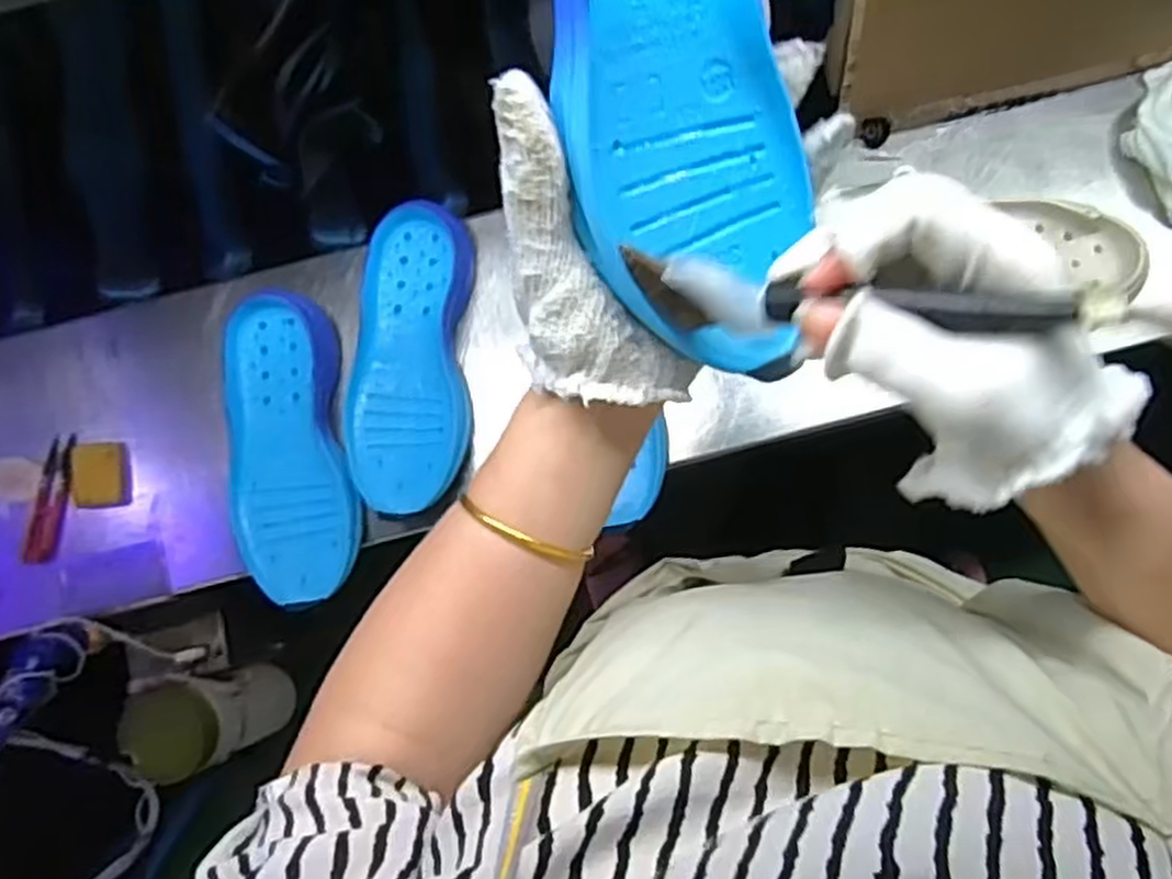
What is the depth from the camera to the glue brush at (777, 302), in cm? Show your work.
Opposite edges: (629, 273), (1078, 322)
Actual span across the view: about 15.0 cm
Span in the image = sqrt((1078 - 629)^2 + (322 - 273)^2) = 452 px
Focal length: about 870 px
Distance from the camera = focal length * actual span / span in the image = 870 * 15.0 / 452 = 28.9 cm
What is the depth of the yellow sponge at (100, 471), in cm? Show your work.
Opposite edges: (100, 441), (100, 510)
Actual span across the view: about 5.4 cm
Span in the image = 510 - 441 = 69 px
Distance from the camera = focal length * actual span / span in the image = 870 * 5.4 / 69 = 68.1 cm
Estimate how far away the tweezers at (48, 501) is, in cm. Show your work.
Opposite edges: (66, 437), (36, 566)
Actual span across the view: about 10.4 cm
Span in the image = sqrt((66 - 36)^2 + (566 - 437)^2) = 132 px
Distance from the camera = focal length * actual span / span in the image = 870 * 10.4 / 132 = 68.5 cm
